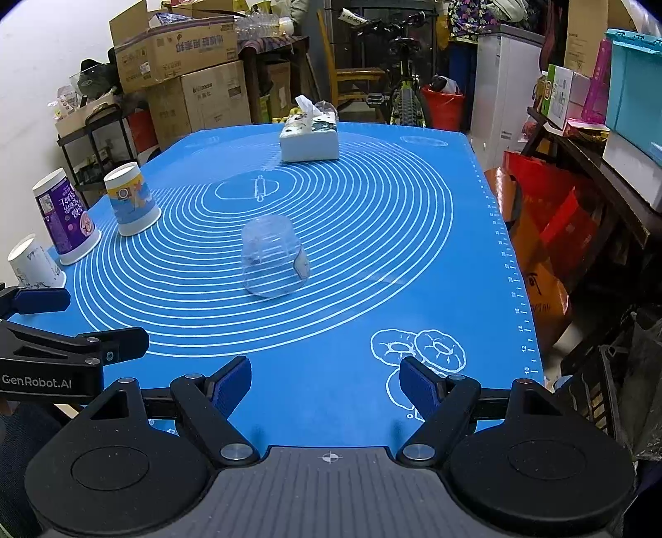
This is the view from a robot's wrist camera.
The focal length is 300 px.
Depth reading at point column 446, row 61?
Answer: Roughly 1.786 m.
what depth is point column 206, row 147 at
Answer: Roughly 0.576 m.
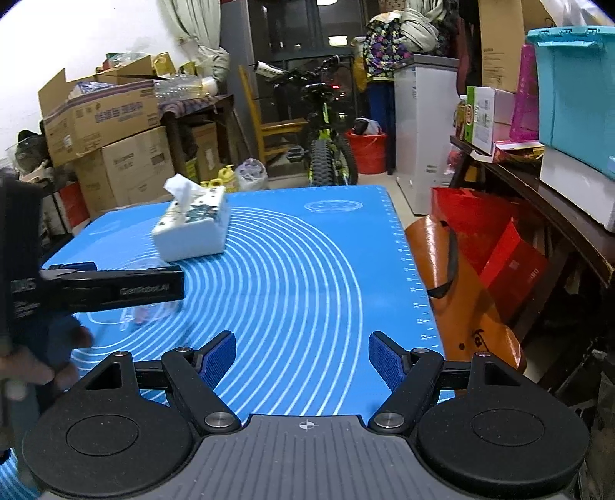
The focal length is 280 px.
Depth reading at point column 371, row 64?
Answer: Roughly 1.522 m.
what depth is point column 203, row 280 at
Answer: Roughly 0.312 m.
